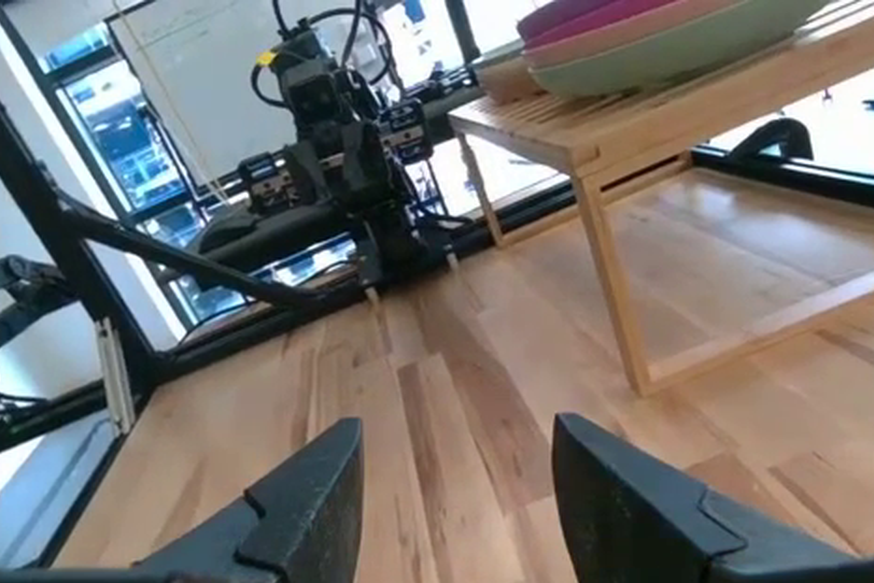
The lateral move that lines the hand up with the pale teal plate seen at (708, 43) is 15 cm to the right.
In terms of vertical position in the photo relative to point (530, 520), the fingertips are further up.
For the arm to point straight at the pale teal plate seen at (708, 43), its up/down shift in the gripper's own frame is 9 cm up.
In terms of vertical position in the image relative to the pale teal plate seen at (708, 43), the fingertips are further down.
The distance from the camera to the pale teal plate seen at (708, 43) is 32 cm.
